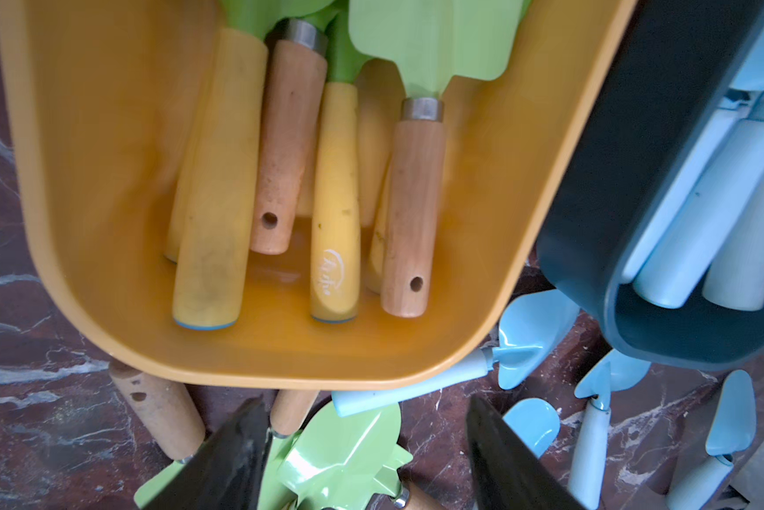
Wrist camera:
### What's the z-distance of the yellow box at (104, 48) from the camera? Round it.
0.09 m

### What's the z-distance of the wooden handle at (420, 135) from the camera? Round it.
0.12 m

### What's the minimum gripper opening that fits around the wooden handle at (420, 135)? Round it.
0.02 m

